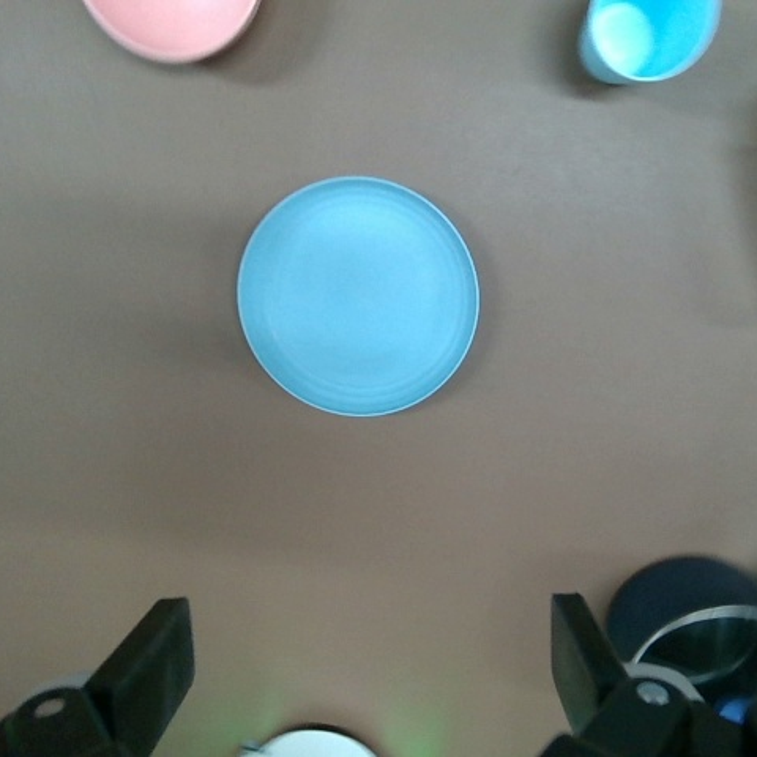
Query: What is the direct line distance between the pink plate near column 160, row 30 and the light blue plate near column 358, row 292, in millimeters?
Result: About 245 millimeters.
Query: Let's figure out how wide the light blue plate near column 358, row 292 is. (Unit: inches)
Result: About 8.0 inches.
